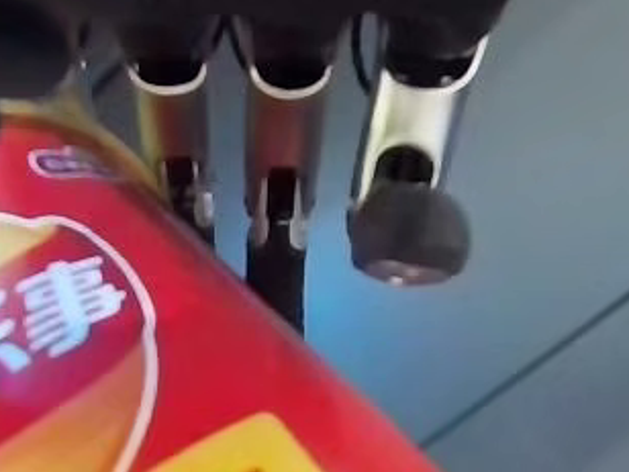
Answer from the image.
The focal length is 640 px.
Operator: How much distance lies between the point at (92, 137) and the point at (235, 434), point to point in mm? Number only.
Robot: 74
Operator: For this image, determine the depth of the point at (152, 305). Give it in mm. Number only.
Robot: 84
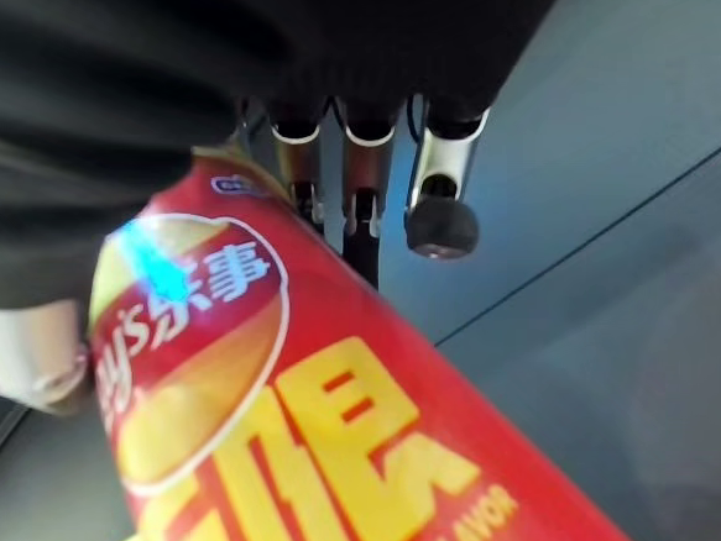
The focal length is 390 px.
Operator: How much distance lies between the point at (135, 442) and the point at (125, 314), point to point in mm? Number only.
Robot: 29
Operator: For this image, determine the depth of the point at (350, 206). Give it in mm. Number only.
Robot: 140
